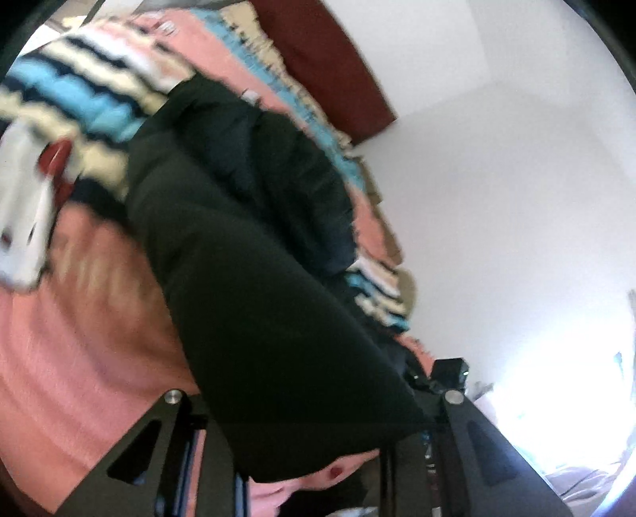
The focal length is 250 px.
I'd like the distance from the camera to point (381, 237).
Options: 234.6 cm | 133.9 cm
133.9 cm
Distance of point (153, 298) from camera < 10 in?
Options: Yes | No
Yes
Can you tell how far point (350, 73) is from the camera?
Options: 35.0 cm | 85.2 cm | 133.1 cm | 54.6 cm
133.1 cm
